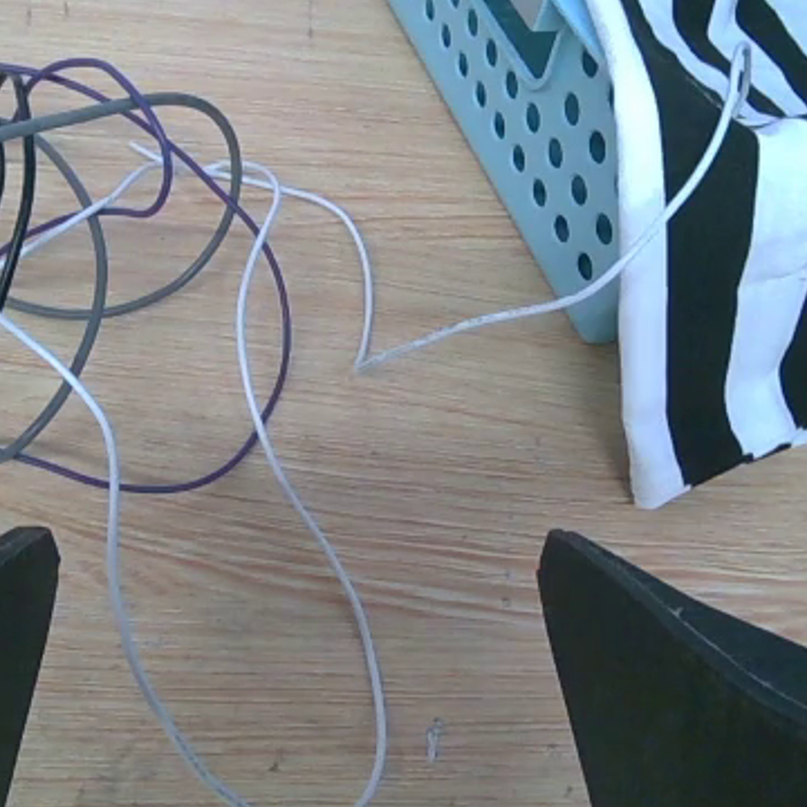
What's the forward offset of the light-blue basket located at (x=525, y=86) from the fingertips along the tool axis? I need it in centimeters. A rough figure will do. -> About 15 centimetres.
Is the light-blue basket located at (x=525, y=86) on the left or right of the gripper as seen in the photo? -> Right.
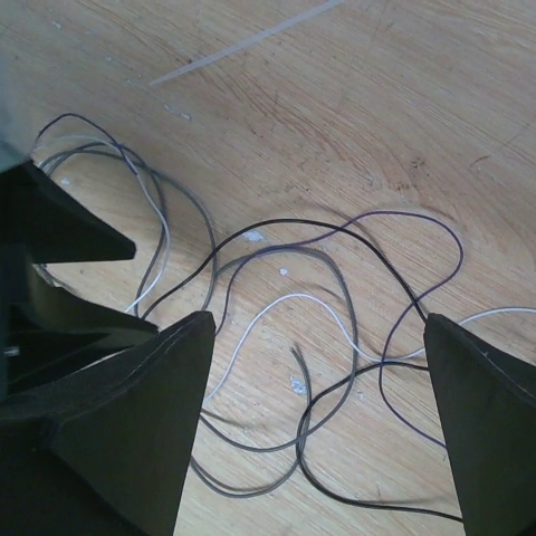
What's the forward offset of the faint pale straight strip located at (x=209, y=60) from the fingertips along the tool axis? I need it in centimeters. A rough figure will do. -> About 25 centimetres.
Is the faint pale straight strip located at (x=209, y=60) on the left or right of the gripper as seen in the photo? -> Left.
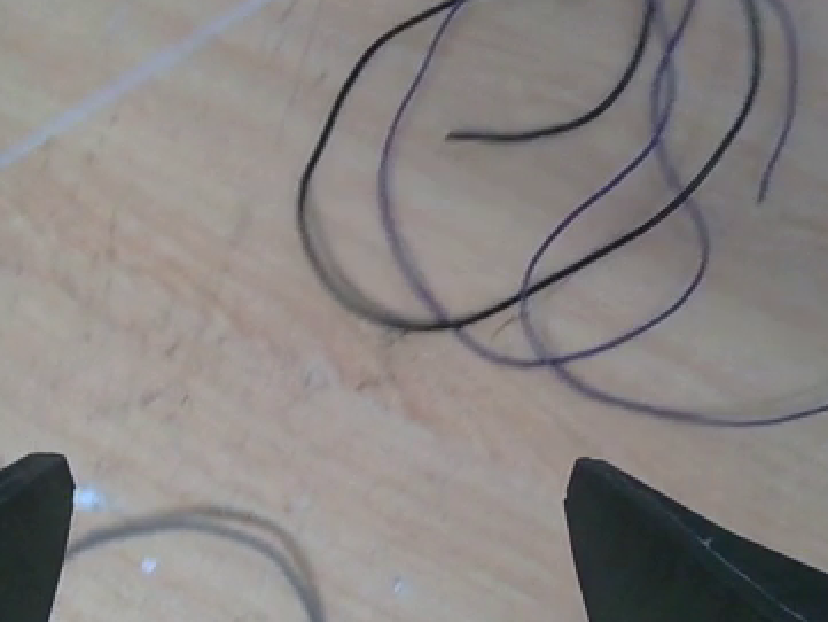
What's the forward offset of the faint pale straight strip located at (x=184, y=49) from the fingertips along the tool axis? I need it in centimeters. A rough figure will do. -> About 24 centimetres.
Is the faint pale straight strip located at (x=184, y=49) on the left or right of the gripper as seen in the photo? -> Left.
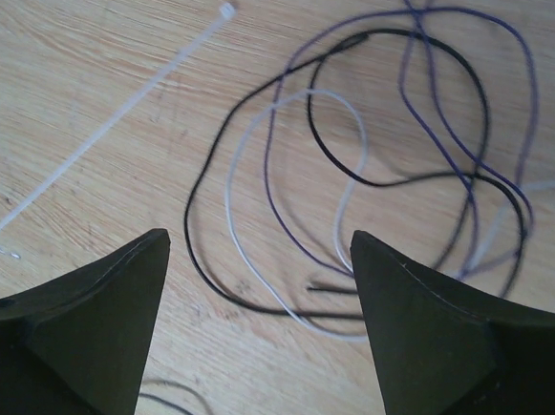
What's the forward offset of the faint pale straight strip located at (x=226, y=10) from the fingertips along the tool axis? I need it in centimeters. A rough figure will do. -> About 14 centimetres.
Is the faint pale straight strip located at (x=226, y=10) on the left or right of the gripper as seen in the photo? -> Left.
